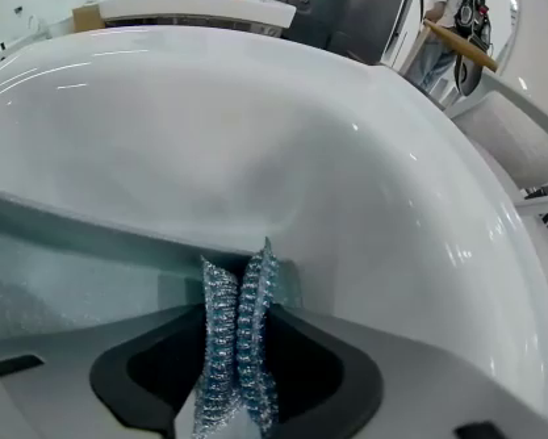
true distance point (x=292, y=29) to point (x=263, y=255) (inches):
38.7
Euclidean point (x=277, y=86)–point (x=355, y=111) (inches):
2.0
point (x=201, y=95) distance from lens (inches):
3.8
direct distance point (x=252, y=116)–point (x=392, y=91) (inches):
5.6
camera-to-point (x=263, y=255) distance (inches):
4.3
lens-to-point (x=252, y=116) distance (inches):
4.4
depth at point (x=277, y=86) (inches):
4.2
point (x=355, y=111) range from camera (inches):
4.5
